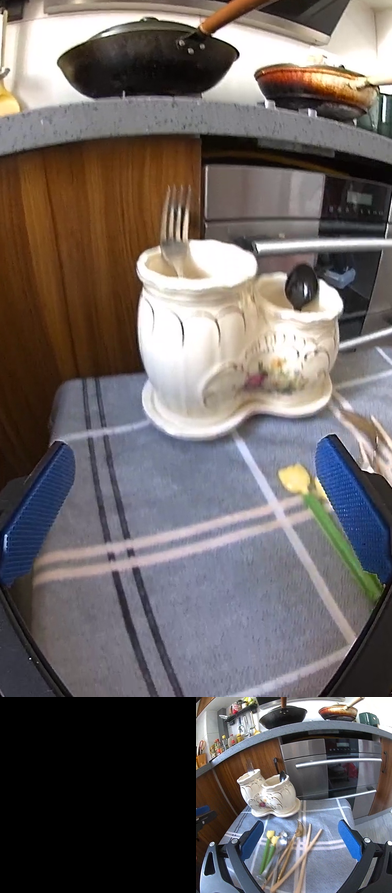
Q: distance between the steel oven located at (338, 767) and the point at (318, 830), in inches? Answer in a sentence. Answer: The segment joining the steel oven located at (338, 767) and the point at (318, 830) has a length of 13.6 inches.
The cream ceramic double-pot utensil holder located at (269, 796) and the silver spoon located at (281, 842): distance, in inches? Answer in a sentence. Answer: The Euclidean distance from the cream ceramic double-pot utensil holder located at (269, 796) to the silver spoon located at (281, 842) measures 4.9 inches.
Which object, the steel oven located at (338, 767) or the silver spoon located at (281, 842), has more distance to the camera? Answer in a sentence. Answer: Between the steel oven located at (338, 767) and the silver spoon located at (281, 842), the more distant from the lens is the steel oven.
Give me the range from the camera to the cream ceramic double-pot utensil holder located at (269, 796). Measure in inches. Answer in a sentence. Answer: The cream ceramic double-pot utensil holder located at (269, 796) sits 9.5 inches from the camera.
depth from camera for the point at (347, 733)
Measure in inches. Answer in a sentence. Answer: The photo places the point at (347, 733) at a depth of 15.7 inches.
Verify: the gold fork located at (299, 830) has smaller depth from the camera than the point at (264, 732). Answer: yes
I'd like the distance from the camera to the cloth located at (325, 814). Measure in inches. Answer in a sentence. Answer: The distance between the lens and the cloth located at (325, 814) is 10.3 inches.
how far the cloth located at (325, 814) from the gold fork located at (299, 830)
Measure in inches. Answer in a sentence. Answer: The 3D distance between the cloth located at (325, 814) and the gold fork located at (299, 830) comes to 3.5 inches.
